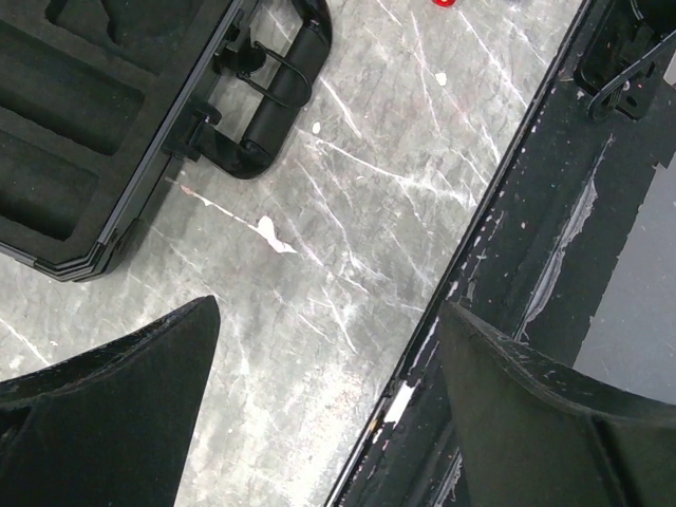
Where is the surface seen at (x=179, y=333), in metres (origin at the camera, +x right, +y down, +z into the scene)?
(-0.040, 0.020, 0.114)

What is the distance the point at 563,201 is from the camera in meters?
0.36

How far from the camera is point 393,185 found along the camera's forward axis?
0.33 m

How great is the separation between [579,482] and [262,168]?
269 mm

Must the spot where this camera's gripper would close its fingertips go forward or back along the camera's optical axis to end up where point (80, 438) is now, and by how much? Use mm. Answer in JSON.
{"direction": "back", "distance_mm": 76}

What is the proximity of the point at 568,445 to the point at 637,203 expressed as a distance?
1.254 ft

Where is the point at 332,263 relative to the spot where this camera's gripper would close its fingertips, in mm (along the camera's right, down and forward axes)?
(0, -11, 172)

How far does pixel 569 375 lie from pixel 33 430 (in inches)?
3.49

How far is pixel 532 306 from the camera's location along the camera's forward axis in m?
0.34

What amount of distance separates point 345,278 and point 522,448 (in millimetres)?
247

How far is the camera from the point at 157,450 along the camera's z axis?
0.10 metres

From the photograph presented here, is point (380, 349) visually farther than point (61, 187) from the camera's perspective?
Yes

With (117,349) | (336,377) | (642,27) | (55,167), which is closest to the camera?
(117,349)

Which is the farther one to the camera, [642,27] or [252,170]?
[642,27]

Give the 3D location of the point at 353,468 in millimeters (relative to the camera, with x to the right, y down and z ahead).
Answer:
(11, 149, 313)

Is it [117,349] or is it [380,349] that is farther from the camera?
[380,349]

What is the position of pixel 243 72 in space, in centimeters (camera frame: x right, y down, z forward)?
(-5.9, -11.3, 28.4)

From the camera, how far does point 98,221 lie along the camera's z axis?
244 mm

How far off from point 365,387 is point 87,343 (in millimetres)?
184

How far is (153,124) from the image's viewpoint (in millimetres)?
252

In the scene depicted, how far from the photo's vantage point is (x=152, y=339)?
10.3cm

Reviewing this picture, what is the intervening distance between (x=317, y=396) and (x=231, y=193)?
0.15m

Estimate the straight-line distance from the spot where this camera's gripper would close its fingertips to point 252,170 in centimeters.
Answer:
17.3

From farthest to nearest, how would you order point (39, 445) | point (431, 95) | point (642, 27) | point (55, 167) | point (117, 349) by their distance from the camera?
point (642, 27), point (431, 95), point (55, 167), point (117, 349), point (39, 445)

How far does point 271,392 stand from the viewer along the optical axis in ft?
1.01

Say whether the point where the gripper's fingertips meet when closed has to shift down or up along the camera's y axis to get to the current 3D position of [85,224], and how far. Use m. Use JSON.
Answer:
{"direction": "up", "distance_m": 0.034}

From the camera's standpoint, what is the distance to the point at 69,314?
286 millimetres
